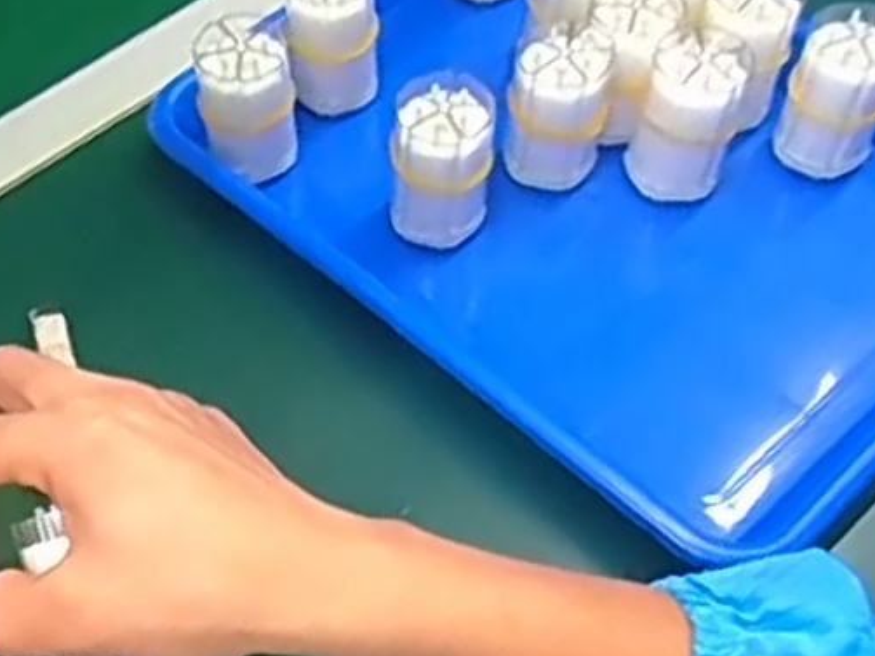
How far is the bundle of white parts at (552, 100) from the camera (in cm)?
52.7
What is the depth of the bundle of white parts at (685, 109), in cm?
52.1
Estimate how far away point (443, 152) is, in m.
0.49
